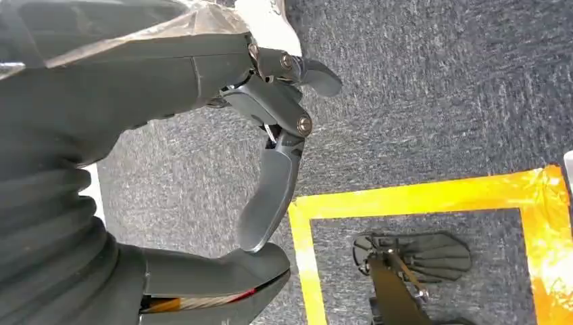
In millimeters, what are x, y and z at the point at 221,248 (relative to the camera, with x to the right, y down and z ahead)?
(-228, 277, 948)

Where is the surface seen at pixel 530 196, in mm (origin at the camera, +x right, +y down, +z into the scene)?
(402, 54, 482)

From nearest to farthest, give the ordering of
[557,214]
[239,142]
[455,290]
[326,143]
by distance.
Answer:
[557,214] < [455,290] < [326,143] < [239,142]

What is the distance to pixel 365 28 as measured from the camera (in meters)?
0.605

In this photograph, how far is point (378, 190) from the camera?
0.624 metres

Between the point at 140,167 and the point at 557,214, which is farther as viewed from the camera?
the point at 140,167

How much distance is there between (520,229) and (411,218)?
0.587ft

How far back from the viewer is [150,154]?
3.681 feet

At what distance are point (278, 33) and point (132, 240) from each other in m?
1.090

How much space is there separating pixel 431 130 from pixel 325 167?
0.246 metres

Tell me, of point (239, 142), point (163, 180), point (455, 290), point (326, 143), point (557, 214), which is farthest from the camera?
point (163, 180)

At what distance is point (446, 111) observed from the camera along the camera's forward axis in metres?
0.537

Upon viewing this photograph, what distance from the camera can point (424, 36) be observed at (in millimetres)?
545

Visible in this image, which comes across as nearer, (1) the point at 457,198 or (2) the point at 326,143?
(1) the point at 457,198

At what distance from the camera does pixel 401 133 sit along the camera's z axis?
58.5 centimetres

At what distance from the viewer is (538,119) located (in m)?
0.468

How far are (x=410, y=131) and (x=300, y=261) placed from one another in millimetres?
429

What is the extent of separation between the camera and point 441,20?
527 millimetres

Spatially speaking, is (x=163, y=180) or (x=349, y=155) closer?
(x=349, y=155)

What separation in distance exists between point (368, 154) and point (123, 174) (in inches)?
42.63

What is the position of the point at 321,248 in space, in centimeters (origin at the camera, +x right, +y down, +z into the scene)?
(7.4, 21.1, 72.3)

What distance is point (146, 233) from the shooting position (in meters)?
1.192

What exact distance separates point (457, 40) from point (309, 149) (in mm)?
374
